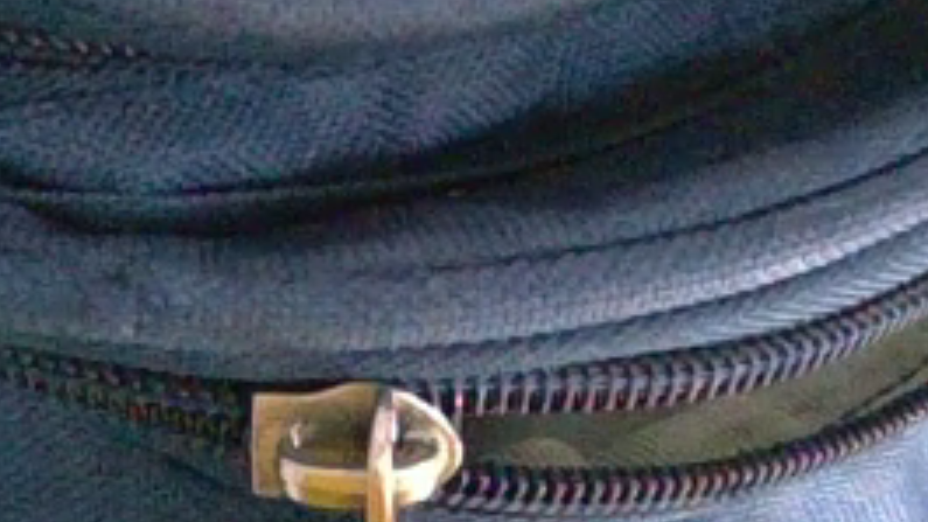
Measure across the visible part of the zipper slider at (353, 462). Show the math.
Actual span ≈ 1.2 cm
Edge pixels: (255, 402), (419, 503)
Span in the image = √((419 − 255)² + (503 − 402)²) = 193 px
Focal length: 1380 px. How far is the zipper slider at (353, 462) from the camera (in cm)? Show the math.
Distance from the camera = focal length × actual span ÷ span in the image = 1380 × 1.2 ÷ 193 = 8.6 cm
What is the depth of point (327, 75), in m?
0.095
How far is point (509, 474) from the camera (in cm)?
9.7
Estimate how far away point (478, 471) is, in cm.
9.6
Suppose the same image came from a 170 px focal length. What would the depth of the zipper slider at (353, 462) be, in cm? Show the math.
Distance from the camera = focal length × actual span ÷ span in the image = 170 × 1.2 ÷ 193 = 1.1 cm
